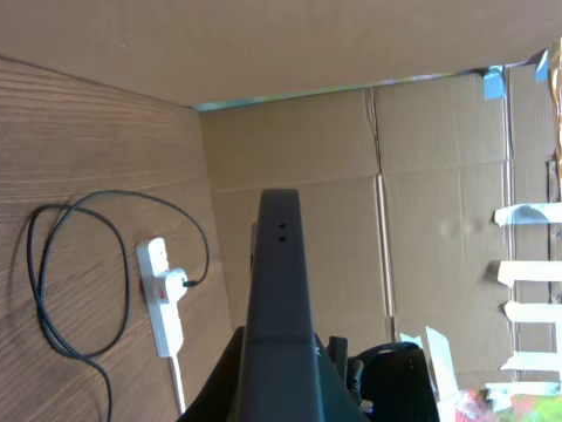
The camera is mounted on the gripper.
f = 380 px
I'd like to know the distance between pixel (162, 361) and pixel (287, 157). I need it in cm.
55.0 centimeters
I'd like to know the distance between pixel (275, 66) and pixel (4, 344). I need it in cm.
51.5 centimeters
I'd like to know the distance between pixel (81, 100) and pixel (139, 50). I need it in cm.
13.1 centimeters
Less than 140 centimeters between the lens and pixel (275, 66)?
yes
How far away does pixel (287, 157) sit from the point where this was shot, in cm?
97.1 centimeters
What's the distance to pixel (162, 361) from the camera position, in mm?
673 millimeters
